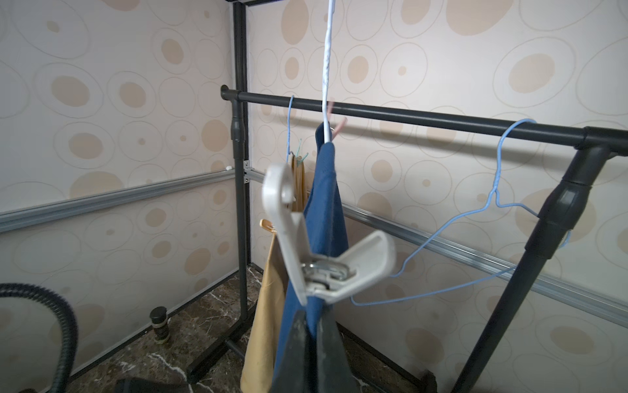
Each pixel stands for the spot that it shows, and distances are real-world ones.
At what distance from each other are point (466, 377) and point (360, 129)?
1.711ft

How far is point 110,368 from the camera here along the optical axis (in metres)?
0.599

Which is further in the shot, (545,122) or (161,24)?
(161,24)

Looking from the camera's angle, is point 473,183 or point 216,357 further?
point 216,357

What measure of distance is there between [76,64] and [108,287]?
1.789 feet

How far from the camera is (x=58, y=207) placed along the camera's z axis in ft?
1.633

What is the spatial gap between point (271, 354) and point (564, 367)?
622mm

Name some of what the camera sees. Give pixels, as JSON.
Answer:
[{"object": "white clothespin", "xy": [295, 235]}, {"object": "navy t-shirt", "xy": [323, 211]}]

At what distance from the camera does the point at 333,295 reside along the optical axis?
0.081 m

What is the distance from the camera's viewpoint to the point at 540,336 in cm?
47.9

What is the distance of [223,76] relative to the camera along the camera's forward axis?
29.38 inches

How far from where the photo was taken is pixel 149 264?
71.5 centimetres

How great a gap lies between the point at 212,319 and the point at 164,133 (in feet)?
1.933

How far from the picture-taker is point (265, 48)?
71.1 cm

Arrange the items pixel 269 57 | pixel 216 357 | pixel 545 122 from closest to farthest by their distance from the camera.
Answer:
pixel 545 122
pixel 216 357
pixel 269 57

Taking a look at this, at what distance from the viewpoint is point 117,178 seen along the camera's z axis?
1.921ft

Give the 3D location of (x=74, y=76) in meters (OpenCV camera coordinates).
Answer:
(-0.520, -0.240, 0.476)

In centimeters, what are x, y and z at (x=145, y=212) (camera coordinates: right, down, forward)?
(-50.7, 4.8, 66.1)
